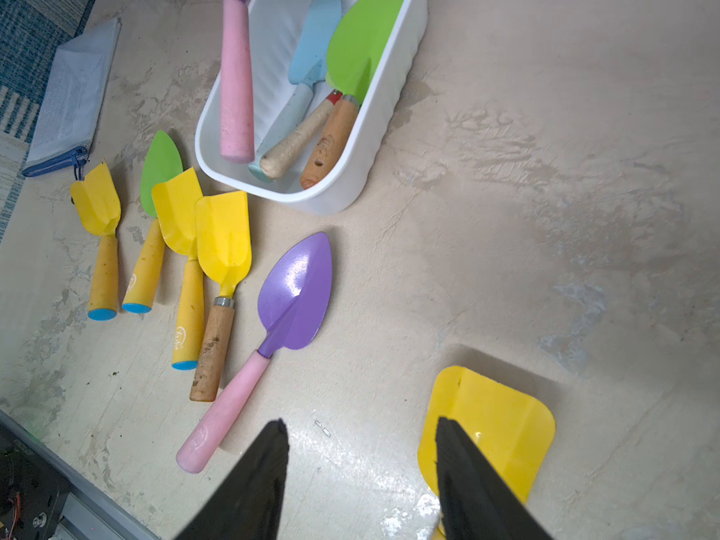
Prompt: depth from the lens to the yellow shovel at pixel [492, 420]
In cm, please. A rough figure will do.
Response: 21

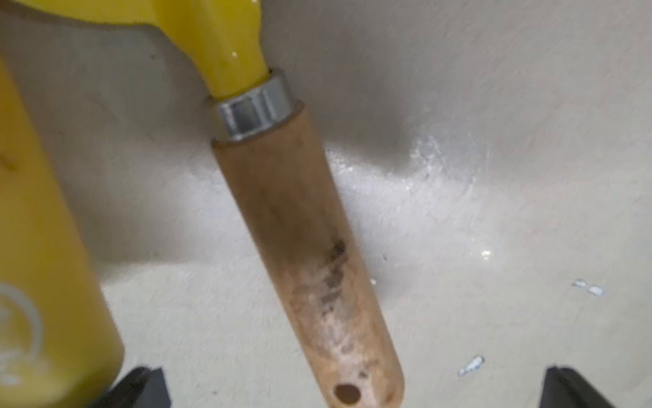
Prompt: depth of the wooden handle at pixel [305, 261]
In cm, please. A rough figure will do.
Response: 10

